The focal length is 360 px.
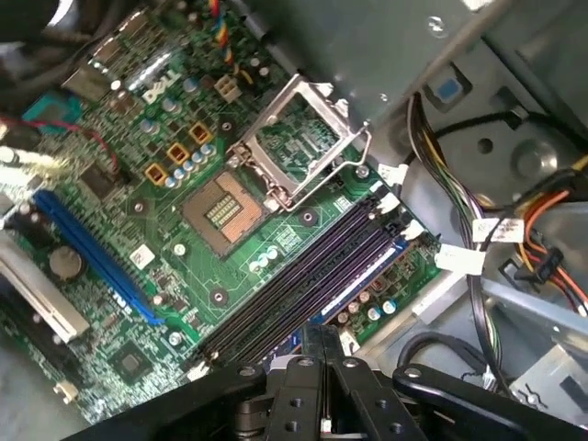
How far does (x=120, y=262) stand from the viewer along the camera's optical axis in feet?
0.75

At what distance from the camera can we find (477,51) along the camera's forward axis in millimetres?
228

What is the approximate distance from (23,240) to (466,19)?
0.27 m

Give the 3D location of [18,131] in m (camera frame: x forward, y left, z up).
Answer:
(0.211, 0.162, 0.054)

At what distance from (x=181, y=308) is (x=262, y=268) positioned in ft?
0.19

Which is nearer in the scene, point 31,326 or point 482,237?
point 482,237

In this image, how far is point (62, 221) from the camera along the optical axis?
220 millimetres

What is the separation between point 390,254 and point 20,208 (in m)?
0.22

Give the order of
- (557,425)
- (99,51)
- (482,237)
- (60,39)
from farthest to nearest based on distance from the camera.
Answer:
(99,51), (482,237), (60,39), (557,425)

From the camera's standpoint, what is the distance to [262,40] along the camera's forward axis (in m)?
0.23

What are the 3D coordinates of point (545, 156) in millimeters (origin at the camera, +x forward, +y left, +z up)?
(229, -160, 43)

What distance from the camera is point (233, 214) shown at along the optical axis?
225 millimetres

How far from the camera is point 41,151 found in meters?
0.23

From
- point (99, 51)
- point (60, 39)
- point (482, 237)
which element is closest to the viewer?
point (60, 39)

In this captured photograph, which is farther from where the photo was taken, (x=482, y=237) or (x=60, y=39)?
(x=482, y=237)

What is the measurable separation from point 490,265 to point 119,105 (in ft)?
0.83

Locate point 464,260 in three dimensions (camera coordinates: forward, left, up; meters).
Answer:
(0.192, -0.090, -0.019)

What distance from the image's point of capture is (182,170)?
22.0 centimetres

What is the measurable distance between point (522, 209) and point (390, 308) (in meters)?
0.09

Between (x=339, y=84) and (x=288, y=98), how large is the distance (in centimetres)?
3.2

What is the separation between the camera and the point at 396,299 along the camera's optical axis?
22.5cm

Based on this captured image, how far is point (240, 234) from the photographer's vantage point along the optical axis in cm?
22.4

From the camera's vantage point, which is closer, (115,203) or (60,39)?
(60,39)
